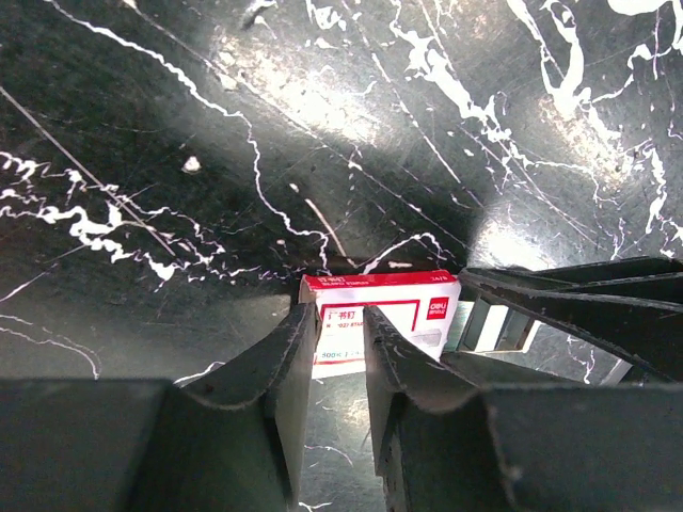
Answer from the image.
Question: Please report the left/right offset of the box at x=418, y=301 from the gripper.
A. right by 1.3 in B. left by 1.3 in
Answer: A

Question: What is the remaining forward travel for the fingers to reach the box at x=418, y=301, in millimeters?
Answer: 14 mm

